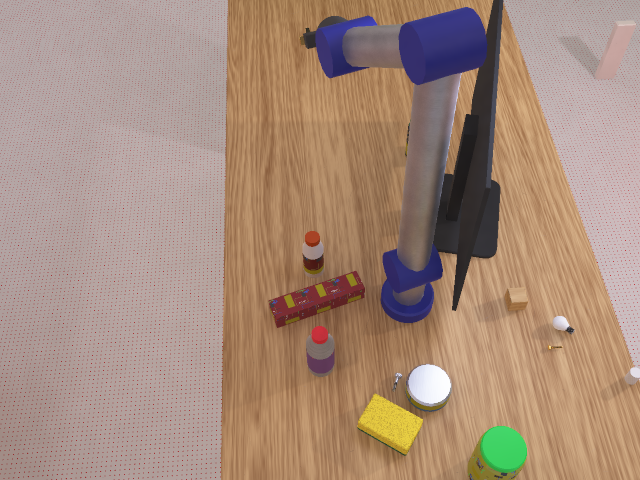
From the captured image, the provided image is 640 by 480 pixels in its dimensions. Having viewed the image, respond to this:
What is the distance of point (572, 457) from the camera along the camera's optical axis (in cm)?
123.8

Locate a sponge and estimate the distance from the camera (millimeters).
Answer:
(390, 424), 1244 millimeters

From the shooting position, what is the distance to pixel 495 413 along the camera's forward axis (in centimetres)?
128.8

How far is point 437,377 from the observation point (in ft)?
4.245

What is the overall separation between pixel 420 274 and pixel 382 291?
5.50 inches

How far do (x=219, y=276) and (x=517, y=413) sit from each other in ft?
4.932

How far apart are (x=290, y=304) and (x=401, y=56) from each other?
0.606 meters

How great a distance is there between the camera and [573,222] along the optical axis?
1539 millimetres

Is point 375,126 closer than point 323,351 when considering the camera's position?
No

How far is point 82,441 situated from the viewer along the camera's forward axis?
2228mm

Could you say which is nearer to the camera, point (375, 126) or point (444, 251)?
point (444, 251)

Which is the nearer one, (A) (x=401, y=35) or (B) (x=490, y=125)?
(A) (x=401, y=35)

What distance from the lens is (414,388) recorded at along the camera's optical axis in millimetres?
1282

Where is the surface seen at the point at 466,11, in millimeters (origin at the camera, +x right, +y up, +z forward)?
(189, 295, 895)

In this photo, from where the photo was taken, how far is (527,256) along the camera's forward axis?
148.9 centimetres

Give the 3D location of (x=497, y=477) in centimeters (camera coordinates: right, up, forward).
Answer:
(28.7, -38.4, 112.2)

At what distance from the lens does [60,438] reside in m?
2.235

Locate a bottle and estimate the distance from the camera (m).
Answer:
(313, 255), 1.399 m

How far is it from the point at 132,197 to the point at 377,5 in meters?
1.328
